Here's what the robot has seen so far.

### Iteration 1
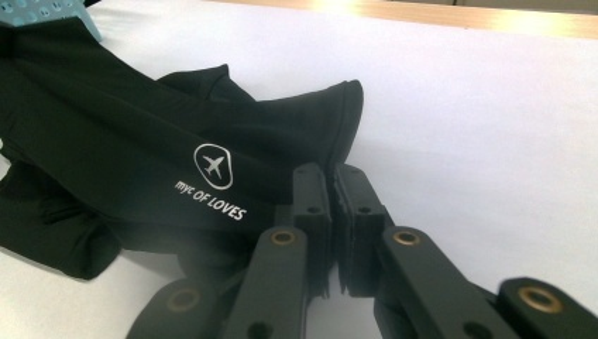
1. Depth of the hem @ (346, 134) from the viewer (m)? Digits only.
0.181
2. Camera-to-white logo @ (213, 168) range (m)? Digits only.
0.159

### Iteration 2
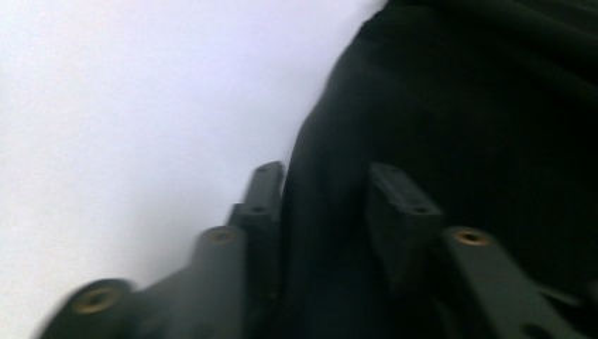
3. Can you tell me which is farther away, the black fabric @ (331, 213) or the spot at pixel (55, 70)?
spot at pixel (55, 70)
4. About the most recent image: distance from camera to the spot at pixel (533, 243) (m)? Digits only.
0.112
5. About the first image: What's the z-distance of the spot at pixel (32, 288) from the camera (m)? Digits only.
0.180

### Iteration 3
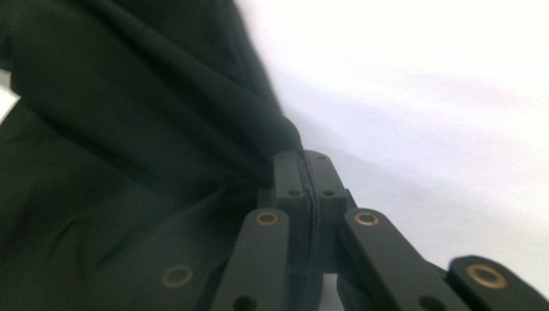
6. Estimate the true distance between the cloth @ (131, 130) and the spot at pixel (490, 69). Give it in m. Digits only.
0.188

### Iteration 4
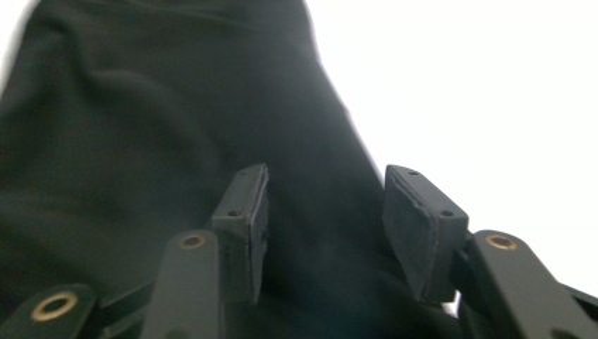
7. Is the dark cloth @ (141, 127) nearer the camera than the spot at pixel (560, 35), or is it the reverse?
dark cloth @ (141, 127)
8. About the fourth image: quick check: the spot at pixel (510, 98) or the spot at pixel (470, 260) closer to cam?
spot at pixel (470, 260)
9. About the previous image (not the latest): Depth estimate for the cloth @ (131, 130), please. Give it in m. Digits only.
0.157

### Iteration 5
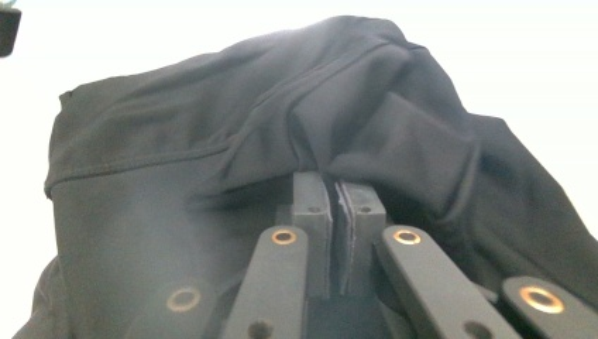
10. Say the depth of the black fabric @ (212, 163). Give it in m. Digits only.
0.153
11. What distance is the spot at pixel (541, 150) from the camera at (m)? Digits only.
0.143
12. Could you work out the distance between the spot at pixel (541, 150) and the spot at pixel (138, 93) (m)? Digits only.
0.209

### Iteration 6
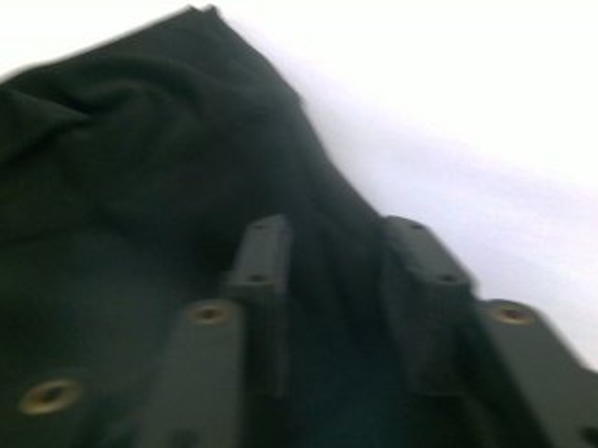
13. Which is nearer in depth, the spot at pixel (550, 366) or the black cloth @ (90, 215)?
spot at pixel (550, 366)
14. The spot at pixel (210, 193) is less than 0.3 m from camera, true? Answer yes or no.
yes
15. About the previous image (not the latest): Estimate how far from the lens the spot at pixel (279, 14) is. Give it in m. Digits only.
0.212
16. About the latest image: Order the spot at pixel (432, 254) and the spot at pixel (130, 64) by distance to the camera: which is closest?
spot at pixel (432, 254)
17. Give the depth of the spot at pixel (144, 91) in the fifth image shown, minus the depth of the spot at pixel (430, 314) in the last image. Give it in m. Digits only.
0.100
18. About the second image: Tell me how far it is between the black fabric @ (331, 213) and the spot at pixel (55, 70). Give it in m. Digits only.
0.147
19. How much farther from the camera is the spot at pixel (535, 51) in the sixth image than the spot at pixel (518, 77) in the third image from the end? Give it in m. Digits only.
0.038
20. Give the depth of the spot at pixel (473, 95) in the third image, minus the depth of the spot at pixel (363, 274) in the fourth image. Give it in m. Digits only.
0.027
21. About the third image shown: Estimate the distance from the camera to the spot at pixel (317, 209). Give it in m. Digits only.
0.078
